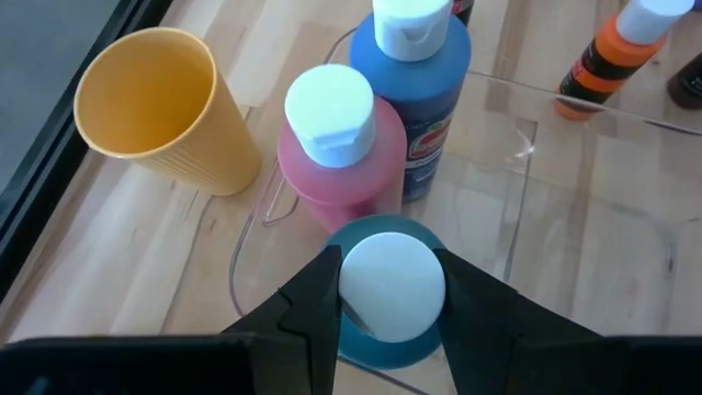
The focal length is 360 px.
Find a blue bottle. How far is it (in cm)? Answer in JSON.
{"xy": [410, 42], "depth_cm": 12.2}
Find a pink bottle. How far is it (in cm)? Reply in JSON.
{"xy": [342, 142], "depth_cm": 10.8}
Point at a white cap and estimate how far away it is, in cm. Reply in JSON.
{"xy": [330, 114], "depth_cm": 10.5}
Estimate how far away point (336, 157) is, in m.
0.117
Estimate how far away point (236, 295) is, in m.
0.259
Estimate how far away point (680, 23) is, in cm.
28.9
